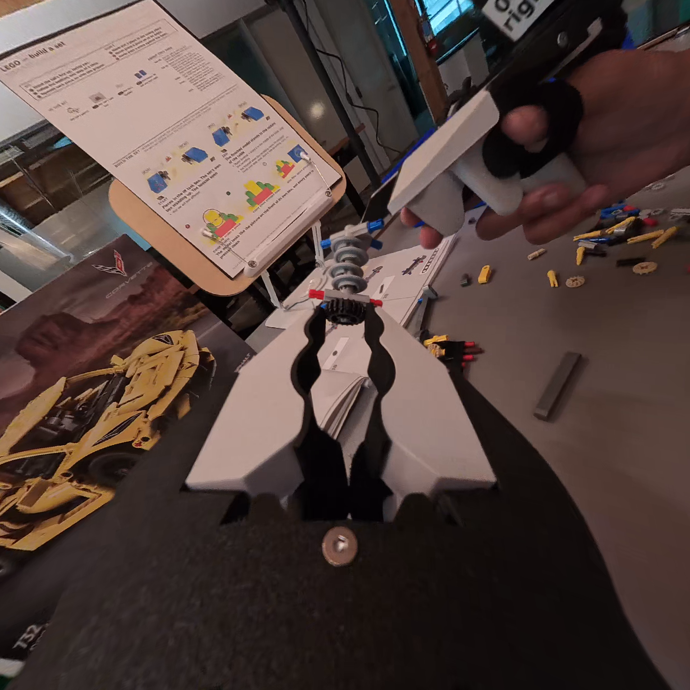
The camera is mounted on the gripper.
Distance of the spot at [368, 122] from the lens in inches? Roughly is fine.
around 180 inches
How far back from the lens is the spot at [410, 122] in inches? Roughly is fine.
around 197 inches
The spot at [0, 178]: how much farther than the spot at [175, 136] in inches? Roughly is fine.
around 93 inches
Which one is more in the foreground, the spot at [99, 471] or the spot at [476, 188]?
the spot at [476, 188]
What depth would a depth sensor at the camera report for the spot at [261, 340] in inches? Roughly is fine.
around 23 inches
